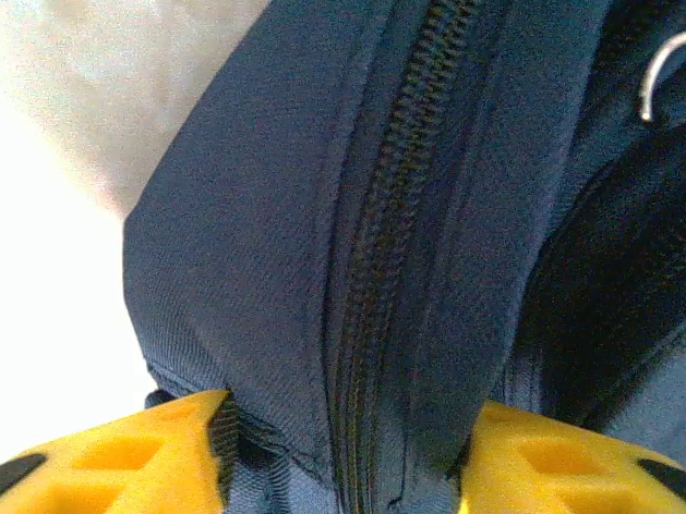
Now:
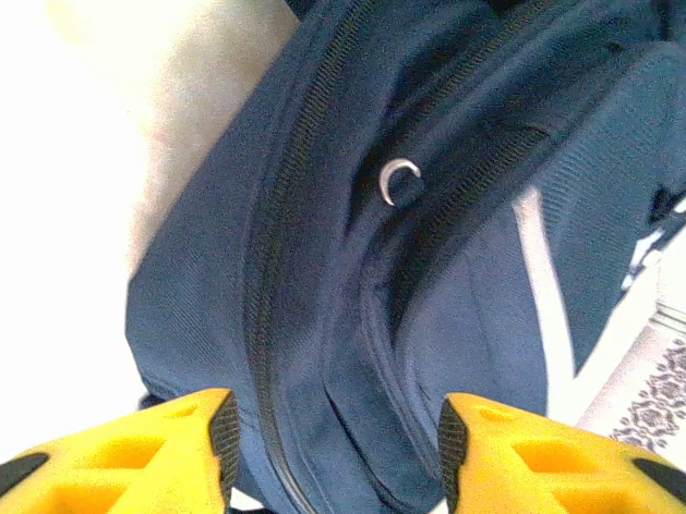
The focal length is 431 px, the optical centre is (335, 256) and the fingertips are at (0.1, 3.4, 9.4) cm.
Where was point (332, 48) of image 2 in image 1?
out of view
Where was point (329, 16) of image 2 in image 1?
out of view
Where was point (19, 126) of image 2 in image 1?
out of view
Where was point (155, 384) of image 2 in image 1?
[164, 377]
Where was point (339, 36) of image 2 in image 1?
out of view
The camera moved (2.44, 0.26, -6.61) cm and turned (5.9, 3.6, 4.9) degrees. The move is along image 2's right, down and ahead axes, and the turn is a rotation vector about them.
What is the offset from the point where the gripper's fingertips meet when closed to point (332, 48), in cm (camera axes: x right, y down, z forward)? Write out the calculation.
Match in image 1: out of view, so can't triangulate
Estimated depth ≈ 12.4 cm
Right of the camera = (x - centre x) · depth / focal length = (332 - 335) · 12.4 / 431 = -0.1 cm
Down from the camera = (y - centre y) · depth / focal length = (48 - 256) · 12.4 / 431 = -6.0 cm
Offset = (right, down, depth) - fingertips = (-0.1, -6.0, 12.4) - (0.1, 3.4, 9.4) = (-0.2, -9.4, 3.0) cm
Would closing now pinch that exact spot? no
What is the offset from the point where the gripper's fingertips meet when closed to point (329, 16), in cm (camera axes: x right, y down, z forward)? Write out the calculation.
Match in image 1: out of view, so can't triangulate
Estimated depth ≈ 12.4 cm
Right of the camera = (x - centre x) · depth / focal length = (329 - 335) · 12.4 / 431 = -0.2 cm
Down from the camera = (y - centre y) · depth / focal length = (16 - 256) · 12.4 / 431 = -6.9 cm
Offset = (right, down, depth) - fingertips = (-0.2, -6.9, 12.4) - (0.1, 3.4, 9.4) = (-0.3, -10.3, 3.0) cm
Would closing now pinch that exact spot? no
